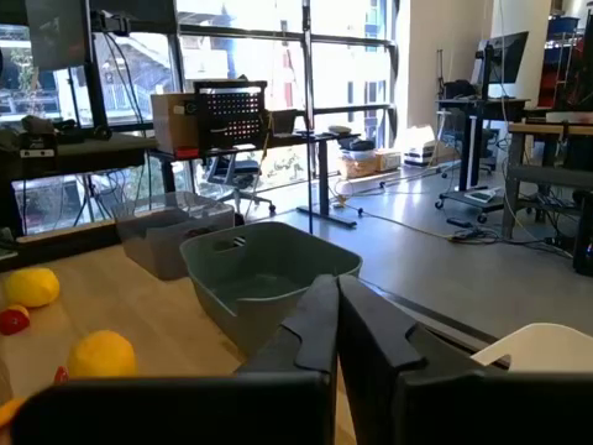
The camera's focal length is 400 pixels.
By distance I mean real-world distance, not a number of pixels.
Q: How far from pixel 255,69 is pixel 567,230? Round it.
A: 2.9 m
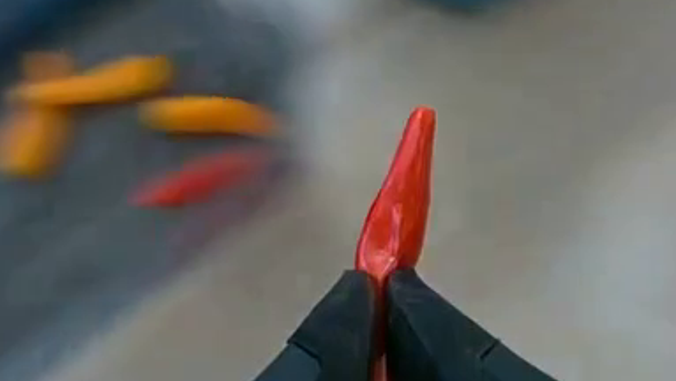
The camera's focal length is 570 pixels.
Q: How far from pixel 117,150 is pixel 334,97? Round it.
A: 0.1 m
